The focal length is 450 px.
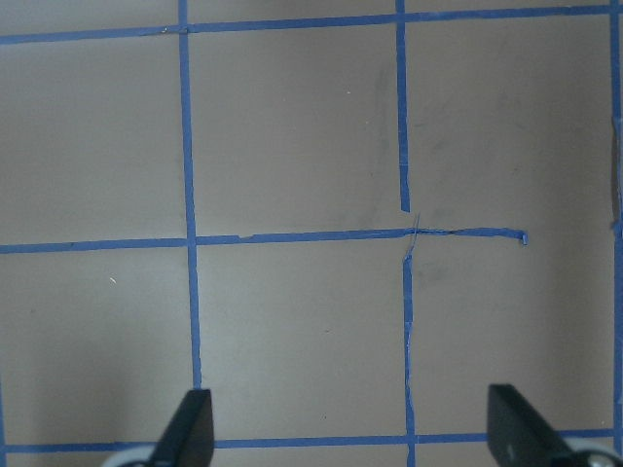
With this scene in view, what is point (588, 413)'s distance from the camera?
0.511 meters

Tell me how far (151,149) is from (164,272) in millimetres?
140

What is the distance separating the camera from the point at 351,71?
0.498 m

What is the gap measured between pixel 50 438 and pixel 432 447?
445mm

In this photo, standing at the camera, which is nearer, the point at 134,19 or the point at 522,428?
the point at 522,428

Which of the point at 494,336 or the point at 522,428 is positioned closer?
the point at 522,428

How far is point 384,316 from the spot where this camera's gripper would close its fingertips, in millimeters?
358

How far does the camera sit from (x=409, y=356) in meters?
0.512

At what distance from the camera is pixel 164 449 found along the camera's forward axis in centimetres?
11.2

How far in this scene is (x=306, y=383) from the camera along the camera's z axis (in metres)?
0.516

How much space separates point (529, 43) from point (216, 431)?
559 millimetres

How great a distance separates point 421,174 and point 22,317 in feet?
1.587

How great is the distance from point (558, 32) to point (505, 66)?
6.8 cm

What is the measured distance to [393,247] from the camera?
50.7 cm

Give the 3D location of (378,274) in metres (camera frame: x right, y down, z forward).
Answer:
(0.073, 0.045, 0.509)

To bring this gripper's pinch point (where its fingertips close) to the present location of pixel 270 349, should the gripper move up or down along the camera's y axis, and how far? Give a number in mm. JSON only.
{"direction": "down", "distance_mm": 73}

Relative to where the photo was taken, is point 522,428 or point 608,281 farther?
point 608,281

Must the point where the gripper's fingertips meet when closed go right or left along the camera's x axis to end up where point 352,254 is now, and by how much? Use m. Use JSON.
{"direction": "right", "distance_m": 0.033}

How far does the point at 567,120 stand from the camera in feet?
1.624

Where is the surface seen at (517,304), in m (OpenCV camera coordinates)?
(0.230, 0.078, 0.507)

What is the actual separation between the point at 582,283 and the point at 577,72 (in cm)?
23.3

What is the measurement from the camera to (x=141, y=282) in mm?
515

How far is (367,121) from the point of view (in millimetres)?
500

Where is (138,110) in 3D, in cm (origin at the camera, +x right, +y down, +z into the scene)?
(-19.5, -13.9, 50.5)

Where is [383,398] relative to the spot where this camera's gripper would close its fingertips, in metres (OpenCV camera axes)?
(0.068, 0.129, 0.355)
